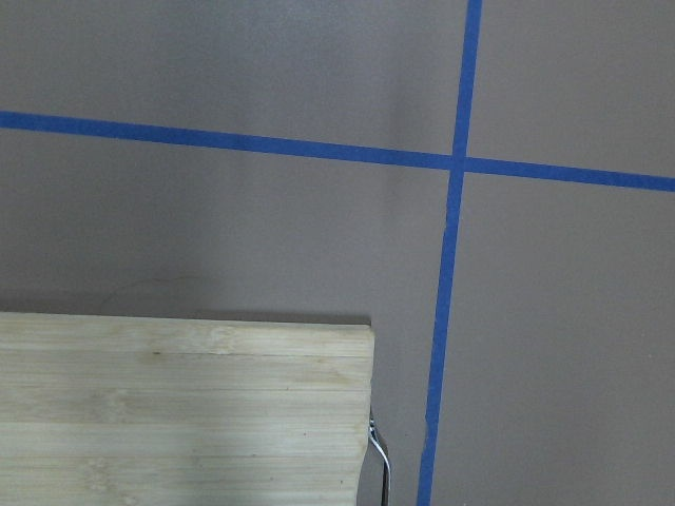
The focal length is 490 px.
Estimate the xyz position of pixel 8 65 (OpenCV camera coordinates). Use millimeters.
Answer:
(-201, -113, 295)

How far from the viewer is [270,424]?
1.033 ft

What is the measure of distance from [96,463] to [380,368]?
19.0 centimetres

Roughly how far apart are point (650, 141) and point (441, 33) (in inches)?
6.71

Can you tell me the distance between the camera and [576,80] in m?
0.339

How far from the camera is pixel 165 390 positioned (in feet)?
1.000

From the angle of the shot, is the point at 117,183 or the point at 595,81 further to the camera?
the point at 595,81

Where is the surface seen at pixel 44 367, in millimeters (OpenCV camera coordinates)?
(-178, 70, 295)

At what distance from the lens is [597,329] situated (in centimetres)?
35.4

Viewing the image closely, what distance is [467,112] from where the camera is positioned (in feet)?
1.088

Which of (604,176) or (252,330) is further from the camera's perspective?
(604,176)

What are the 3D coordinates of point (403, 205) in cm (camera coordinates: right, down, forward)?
(4.4, -3.1, 33.0)

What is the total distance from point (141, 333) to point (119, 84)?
155mm

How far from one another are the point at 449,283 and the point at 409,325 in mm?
40

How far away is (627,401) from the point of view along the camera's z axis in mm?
361

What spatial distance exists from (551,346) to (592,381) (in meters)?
0.043

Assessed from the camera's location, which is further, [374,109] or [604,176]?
[604,176]

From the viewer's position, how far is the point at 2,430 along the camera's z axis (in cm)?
29.5

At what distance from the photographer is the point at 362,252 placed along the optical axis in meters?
0.329

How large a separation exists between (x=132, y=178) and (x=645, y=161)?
1.162ft

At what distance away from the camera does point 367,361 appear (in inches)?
12.58
